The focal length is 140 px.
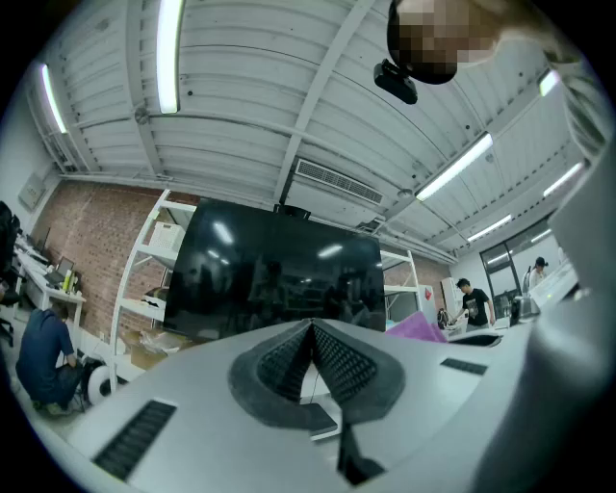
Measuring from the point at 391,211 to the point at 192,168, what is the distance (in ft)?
10.758

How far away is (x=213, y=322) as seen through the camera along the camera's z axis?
1.732 ft

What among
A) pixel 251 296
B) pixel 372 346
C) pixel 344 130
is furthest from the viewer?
pixel 344 130

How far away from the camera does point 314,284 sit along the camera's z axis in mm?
748

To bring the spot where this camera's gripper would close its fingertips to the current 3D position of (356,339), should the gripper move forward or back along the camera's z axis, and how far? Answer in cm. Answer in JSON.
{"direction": "back", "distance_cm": 4.1}

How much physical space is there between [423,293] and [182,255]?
2540mm

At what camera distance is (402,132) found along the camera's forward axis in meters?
1.208

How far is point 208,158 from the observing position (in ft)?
5.176

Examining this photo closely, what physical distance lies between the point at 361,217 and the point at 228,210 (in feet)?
6.180

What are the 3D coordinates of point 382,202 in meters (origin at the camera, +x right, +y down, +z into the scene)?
(1.253, -0.743, 2.252)

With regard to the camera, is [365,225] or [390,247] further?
[390,247]

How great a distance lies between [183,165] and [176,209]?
135.3 cm

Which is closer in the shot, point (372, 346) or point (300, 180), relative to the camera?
point (372, 346)

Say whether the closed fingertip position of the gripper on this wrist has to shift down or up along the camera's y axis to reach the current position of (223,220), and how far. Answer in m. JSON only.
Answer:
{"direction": "up", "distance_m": 0.194}

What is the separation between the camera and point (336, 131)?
1334 mm

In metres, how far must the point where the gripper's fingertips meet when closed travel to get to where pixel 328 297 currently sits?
0.684

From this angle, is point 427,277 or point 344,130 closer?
point 344,130

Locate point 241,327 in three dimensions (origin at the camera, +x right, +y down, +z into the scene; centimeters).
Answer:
(-29.9, 36.2, 56.1)

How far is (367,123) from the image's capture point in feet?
3.957

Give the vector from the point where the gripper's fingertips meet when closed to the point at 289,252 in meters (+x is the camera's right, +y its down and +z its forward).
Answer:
(-0.110, -0.020, 0.653)

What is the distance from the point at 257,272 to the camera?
0.674 meters

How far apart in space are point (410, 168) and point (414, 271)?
1.398 metres

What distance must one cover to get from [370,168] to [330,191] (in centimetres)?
56.4

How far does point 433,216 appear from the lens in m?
2.390

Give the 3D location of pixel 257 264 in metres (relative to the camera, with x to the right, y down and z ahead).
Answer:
(-0.250, 0.088, 0.686)

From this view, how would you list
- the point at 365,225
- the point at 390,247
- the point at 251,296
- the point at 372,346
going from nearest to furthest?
1. the point at 372,346
2. the point at 251,296
3. the point at 365,225
4. the point at 390,247

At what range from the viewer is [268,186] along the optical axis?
2.070 metres
